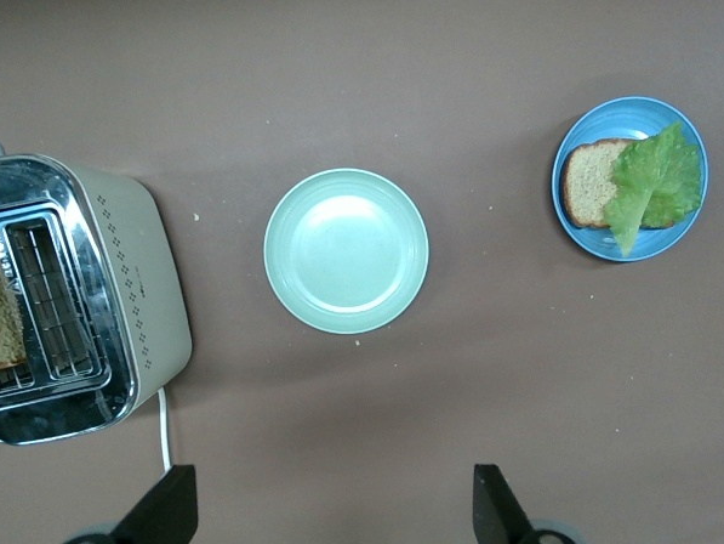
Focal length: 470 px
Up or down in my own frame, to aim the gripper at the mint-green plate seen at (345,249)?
Up.
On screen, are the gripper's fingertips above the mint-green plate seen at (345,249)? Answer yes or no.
No.
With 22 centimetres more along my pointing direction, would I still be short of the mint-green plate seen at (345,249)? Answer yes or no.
Yes.
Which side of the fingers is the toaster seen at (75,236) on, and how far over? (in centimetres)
Left: 24 centimetres.
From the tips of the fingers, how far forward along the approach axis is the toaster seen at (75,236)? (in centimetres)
Roughly 24 centimetres.
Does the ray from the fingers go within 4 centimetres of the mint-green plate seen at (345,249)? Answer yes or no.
No.
